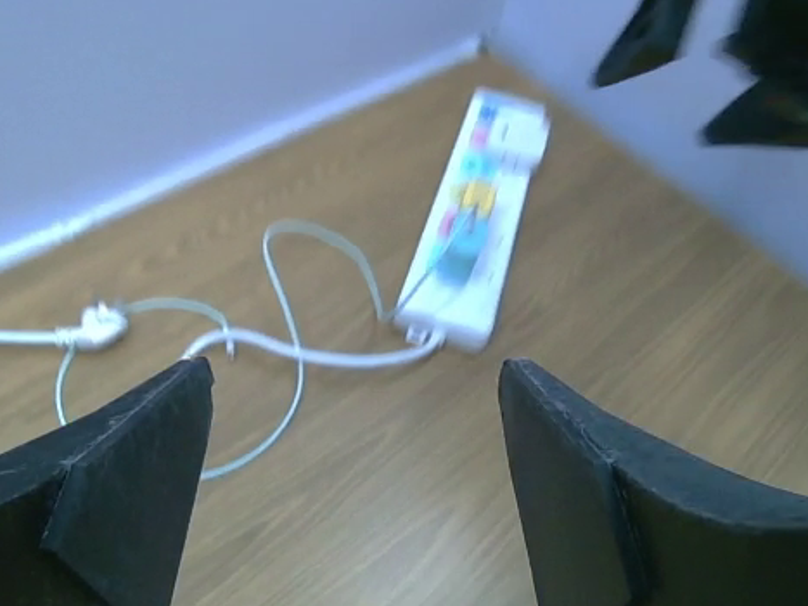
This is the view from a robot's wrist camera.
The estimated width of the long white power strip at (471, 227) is 7.7 centimetres.
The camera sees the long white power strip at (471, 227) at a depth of 54.8 centimetres.
